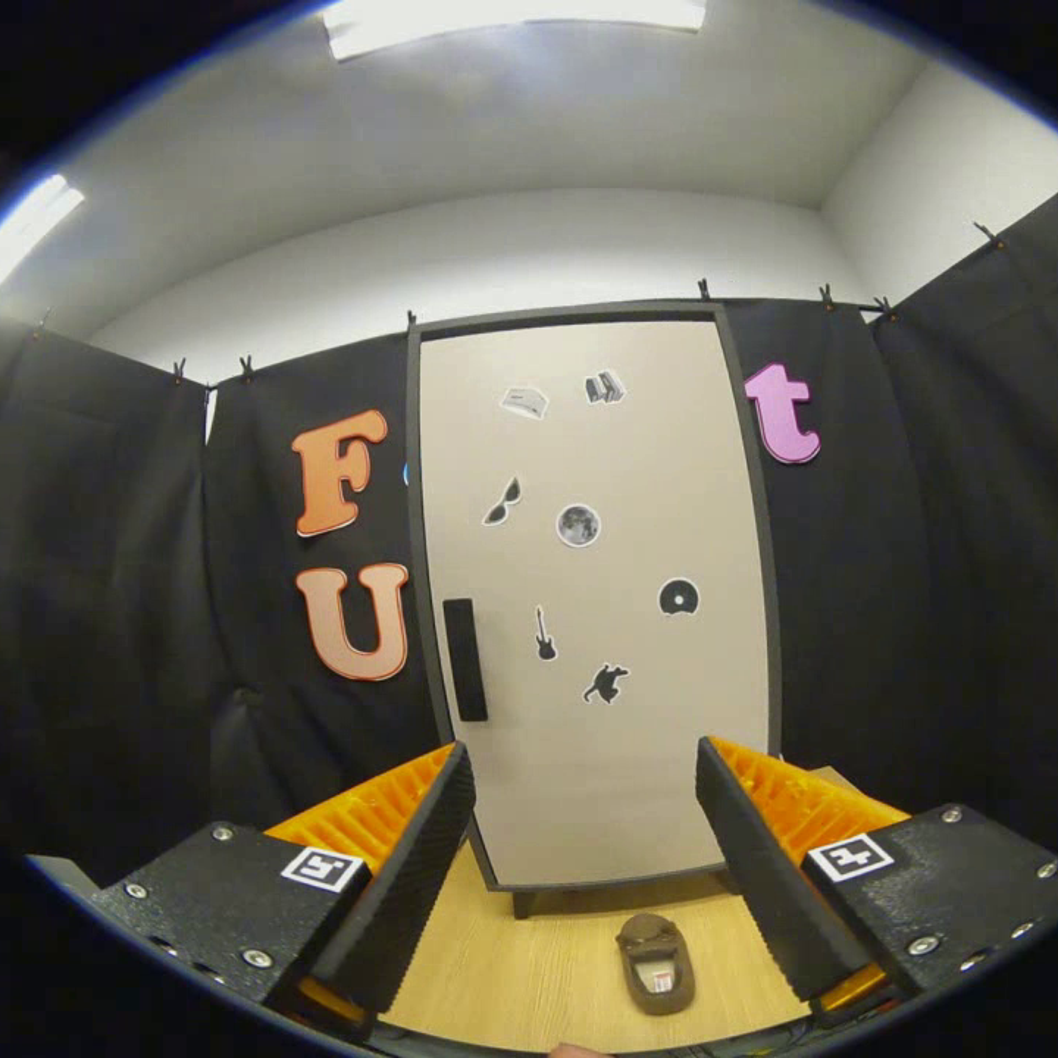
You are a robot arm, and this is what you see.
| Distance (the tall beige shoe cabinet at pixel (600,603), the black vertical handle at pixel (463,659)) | 15 cm. |
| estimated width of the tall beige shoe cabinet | 35 cm. |
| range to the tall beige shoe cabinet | 47 cm. |
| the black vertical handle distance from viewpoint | 45 cm. |
